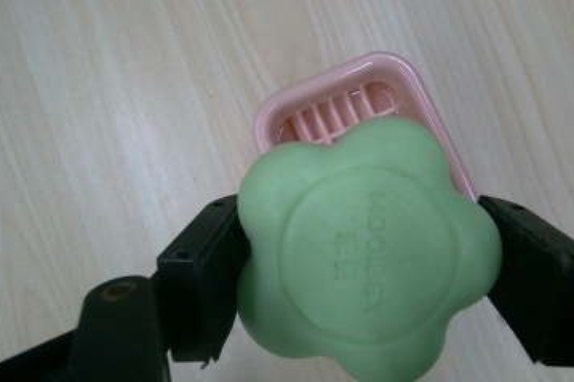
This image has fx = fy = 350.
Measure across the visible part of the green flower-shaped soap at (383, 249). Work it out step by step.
Real size ≈ 5.2 cm
Edge pixels: (253, 249), (499, 249)
Size in the image = 499 - 253 = 246 px
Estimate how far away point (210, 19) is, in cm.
19.9
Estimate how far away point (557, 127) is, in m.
0.200
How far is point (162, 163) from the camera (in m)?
0.192
